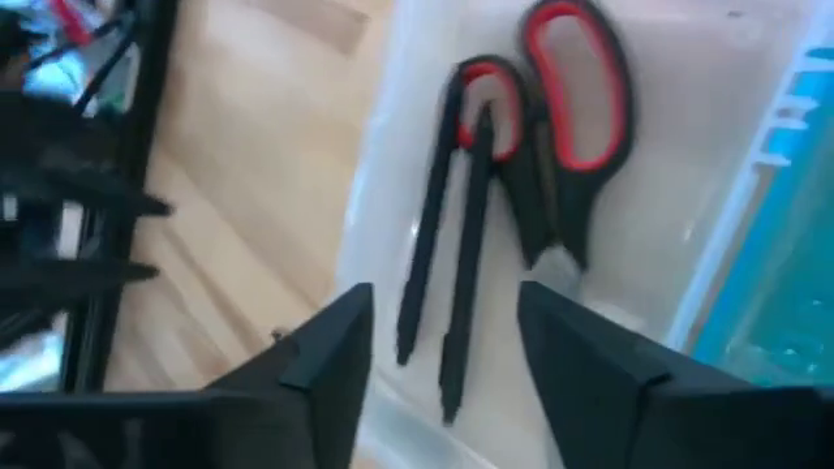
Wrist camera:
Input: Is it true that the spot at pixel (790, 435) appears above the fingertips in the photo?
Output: no
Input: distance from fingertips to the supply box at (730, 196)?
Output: 9.7 centimeters
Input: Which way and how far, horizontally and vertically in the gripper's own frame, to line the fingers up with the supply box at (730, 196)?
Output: right by 8.9 centimeters and up by 2.1 centimeters
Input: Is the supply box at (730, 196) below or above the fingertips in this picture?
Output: above
